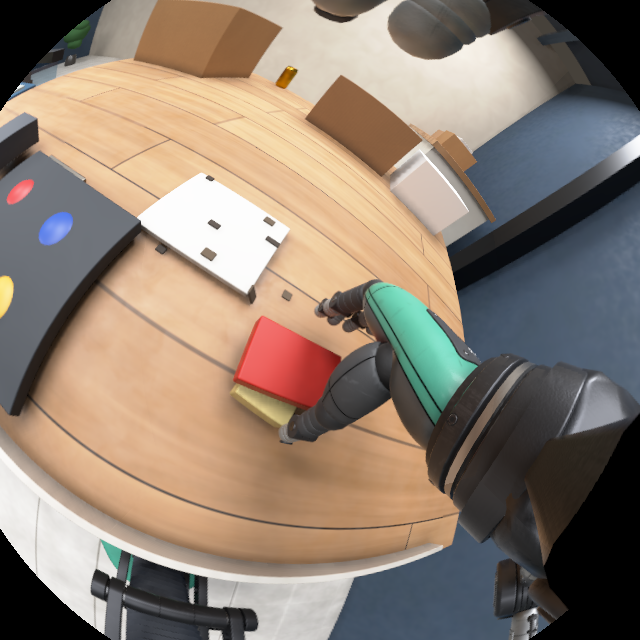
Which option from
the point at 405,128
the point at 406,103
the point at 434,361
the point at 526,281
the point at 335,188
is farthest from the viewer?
the point at 406,103

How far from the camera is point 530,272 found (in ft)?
3.383

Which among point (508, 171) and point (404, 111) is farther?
point (404, 111)

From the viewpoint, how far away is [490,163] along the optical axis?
5.854 ft

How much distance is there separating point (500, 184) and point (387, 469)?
8.821 ft

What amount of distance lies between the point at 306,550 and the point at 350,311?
252 millimetres

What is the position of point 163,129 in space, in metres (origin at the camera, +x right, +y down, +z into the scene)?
(-0.282, -0.344, 0.243)

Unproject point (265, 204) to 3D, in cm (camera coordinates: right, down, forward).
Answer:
(-8.2, -17.4, 31.0)

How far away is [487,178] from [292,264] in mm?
2851

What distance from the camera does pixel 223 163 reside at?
294 millimetres

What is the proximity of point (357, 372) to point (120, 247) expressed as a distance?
0.234 metres

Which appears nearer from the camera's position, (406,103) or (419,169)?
(419,169)

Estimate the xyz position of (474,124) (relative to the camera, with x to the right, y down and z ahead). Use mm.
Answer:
(2185, -2765, 1872)

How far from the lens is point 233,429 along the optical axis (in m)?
0.179

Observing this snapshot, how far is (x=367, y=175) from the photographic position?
637mm

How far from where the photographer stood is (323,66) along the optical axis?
1.785 metres

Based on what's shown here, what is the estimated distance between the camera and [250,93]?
0.493 metres

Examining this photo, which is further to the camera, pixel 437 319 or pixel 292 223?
pixel 292 223

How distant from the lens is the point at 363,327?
0.722 feet

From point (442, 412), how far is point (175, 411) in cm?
19.2

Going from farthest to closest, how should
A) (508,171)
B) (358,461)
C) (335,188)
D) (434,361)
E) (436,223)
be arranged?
(508,171), (436,223), (335,188), (358,461), (434,361)

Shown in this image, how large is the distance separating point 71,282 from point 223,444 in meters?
0.195

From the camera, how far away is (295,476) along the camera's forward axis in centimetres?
19.1
